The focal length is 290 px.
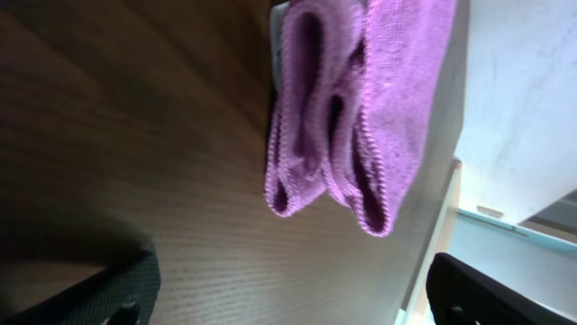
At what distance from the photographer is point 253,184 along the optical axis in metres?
0.131

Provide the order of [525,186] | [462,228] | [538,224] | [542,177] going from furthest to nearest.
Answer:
[462,228] > [538,224] > [525,186] > [542,177]

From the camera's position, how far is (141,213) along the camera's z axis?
90 mm

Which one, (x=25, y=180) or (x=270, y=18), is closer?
(x=25, y=180)

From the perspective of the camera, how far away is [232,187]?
0.120 meters

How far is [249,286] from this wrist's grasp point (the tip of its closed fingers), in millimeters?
68

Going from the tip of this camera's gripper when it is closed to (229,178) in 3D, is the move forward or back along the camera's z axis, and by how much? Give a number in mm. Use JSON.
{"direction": "forward", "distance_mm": 23}

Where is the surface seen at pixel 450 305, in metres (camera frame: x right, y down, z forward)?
(0.045, 0.040, 0.082)

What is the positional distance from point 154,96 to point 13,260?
51 millimetres

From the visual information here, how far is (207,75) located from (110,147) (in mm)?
37

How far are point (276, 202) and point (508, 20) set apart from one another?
538mm

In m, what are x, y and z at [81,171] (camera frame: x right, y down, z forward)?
(-0.053, 0.002, 0.073)

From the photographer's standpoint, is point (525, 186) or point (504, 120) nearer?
point (504, 120)

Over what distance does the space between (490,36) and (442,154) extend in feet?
0.816

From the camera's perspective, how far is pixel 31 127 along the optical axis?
6.3 cm

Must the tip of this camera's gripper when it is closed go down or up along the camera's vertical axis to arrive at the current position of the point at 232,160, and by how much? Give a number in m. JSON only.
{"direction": "up", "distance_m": 0.035}

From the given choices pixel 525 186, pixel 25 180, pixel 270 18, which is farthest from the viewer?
pixel 525 186

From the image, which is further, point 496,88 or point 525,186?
point 525,186

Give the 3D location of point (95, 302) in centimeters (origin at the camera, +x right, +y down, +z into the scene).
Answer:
(-4.5, 3.2, 6.6)

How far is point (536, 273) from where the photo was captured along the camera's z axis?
2.377 m

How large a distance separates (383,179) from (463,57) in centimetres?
52.3

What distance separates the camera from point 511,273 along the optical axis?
2463 millimetres

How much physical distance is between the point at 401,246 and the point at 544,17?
42.5 cm

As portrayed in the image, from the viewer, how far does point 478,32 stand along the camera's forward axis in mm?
503

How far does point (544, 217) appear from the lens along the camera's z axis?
177.0cm

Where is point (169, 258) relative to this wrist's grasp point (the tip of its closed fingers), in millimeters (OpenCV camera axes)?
(-42, 0, 9)

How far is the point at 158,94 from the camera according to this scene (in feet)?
0.276
